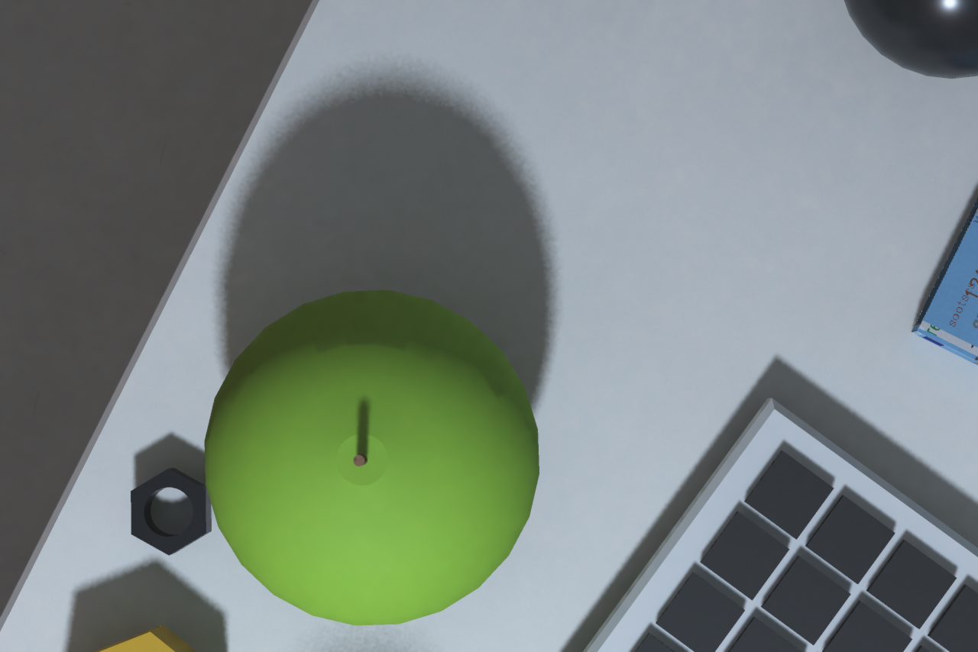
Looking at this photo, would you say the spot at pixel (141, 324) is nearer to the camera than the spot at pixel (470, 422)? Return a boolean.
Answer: false
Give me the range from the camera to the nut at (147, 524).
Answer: around 571 mm
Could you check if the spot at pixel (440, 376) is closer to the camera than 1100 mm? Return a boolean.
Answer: true
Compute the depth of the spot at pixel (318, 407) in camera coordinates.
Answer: around 508 mm
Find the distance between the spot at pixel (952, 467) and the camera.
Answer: around 578 mm
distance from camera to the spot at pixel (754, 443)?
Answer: around 565 mm
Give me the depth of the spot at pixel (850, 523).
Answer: around 561 mm
